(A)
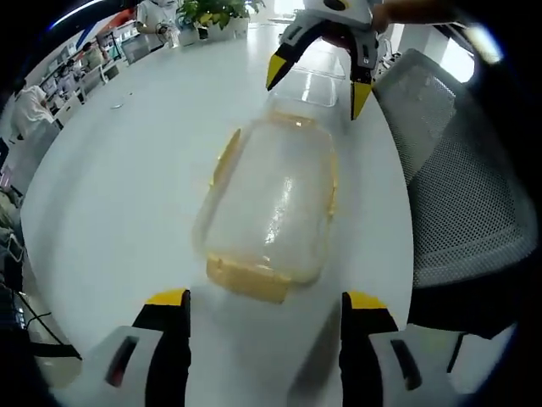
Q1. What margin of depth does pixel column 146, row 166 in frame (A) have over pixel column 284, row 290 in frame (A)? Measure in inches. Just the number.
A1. 2.1

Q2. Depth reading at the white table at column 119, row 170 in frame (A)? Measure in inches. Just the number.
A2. 7.2

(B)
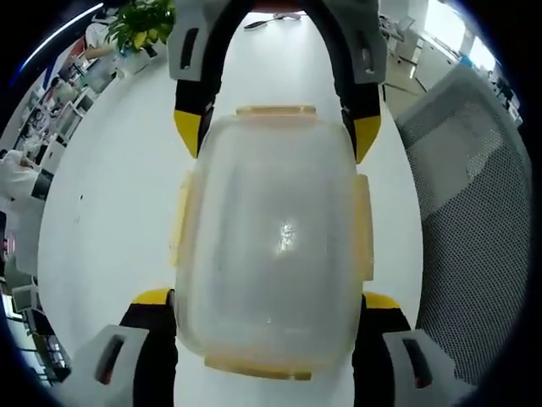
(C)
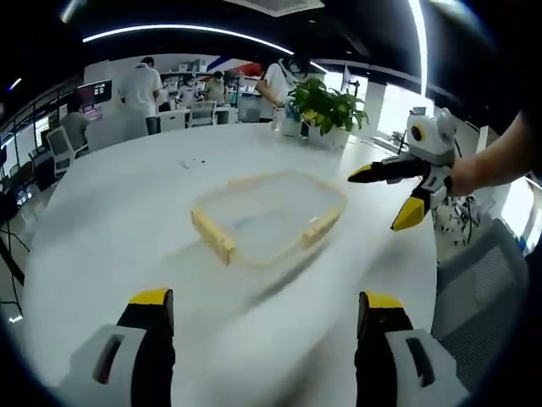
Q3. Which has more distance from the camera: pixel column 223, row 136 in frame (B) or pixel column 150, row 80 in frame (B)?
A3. pixel column 150, row 80 in frame (B)

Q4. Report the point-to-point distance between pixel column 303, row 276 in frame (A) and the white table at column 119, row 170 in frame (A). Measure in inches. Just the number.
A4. 10.4

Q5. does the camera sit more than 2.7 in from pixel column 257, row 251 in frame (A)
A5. yep

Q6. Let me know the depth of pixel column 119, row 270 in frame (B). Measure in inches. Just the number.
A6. 6.8

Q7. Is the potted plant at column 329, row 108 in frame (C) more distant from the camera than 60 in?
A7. nope

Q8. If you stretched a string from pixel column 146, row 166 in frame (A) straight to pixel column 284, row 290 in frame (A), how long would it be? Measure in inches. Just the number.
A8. 8.2

